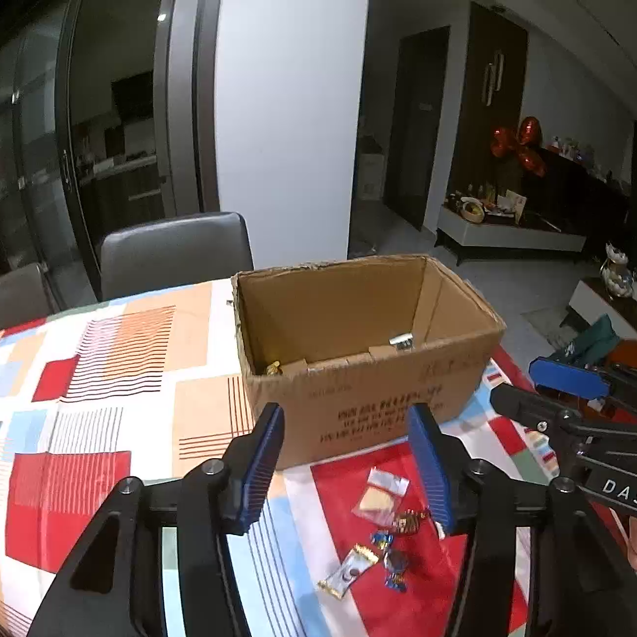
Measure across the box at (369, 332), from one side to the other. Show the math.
True size ≈ 19.9 cm
Edge pixels: (352, 260), (394, 438)
Apparent size = √((394 − 352)² + (438 − 260)²) = 183 px
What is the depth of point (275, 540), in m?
0.231
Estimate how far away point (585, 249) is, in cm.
273.5
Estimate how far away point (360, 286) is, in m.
0.346
